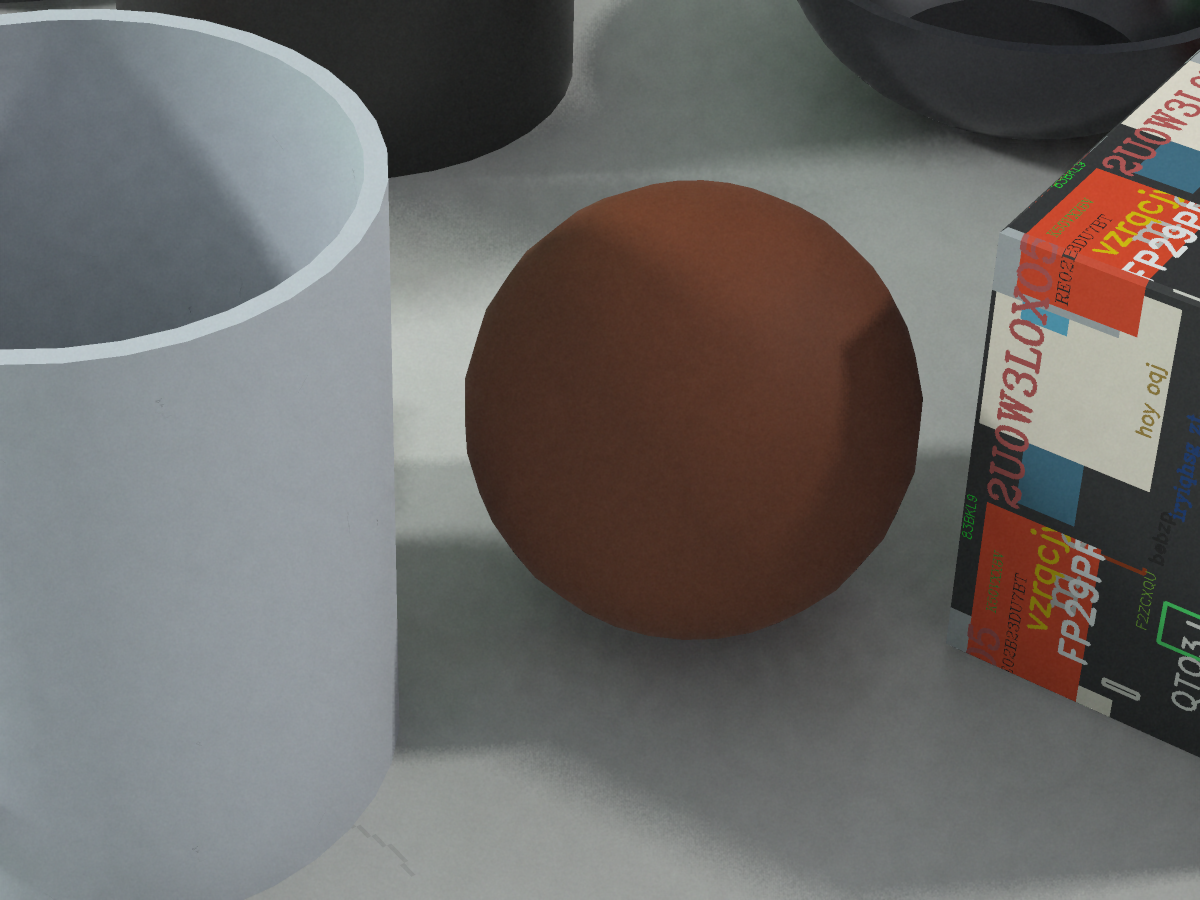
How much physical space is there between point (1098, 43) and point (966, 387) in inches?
4.59

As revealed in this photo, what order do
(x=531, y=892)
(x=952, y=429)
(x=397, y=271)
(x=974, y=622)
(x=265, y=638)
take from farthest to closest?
(x=397, y=271) > (x=952, y=429) > (x=974, y=622) > (x=531, y=892) > (x=265, y=638)

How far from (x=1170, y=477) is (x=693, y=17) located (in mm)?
221

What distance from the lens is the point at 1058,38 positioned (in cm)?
57.8

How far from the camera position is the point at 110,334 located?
0.43 m

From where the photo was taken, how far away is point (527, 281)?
0.41 metres

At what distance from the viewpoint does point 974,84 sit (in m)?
0.52

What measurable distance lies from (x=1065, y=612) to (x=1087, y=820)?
0.03 metres

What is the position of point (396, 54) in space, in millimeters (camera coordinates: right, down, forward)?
(-36, -71, 523)

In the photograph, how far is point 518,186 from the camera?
0.54 m

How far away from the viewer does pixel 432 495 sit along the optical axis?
0.46m

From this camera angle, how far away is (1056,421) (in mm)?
403

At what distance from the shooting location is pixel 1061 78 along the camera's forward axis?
0.52 m

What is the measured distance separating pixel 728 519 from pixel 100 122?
0.336 feet

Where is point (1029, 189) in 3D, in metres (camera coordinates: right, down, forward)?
(0.079, -0.048, 0.541)

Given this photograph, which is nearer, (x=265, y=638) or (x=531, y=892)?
(x=265, y=638)

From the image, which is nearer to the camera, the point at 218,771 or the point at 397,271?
the point at 218,771
